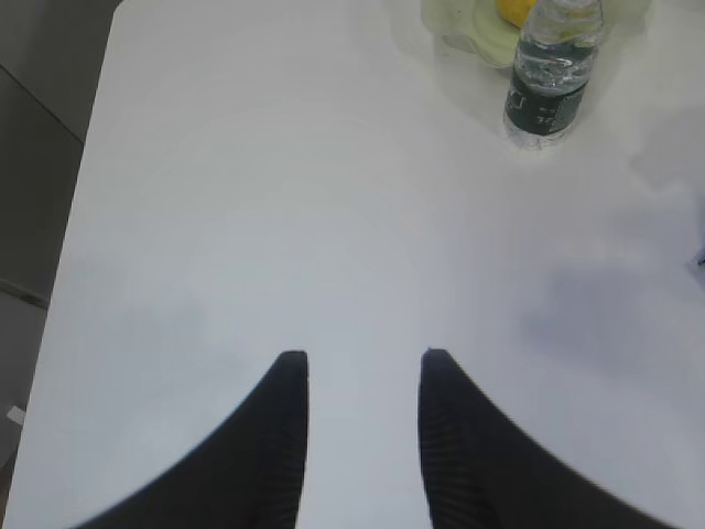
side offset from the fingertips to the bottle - Right: 14 centimetres
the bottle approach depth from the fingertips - 31 centimetres
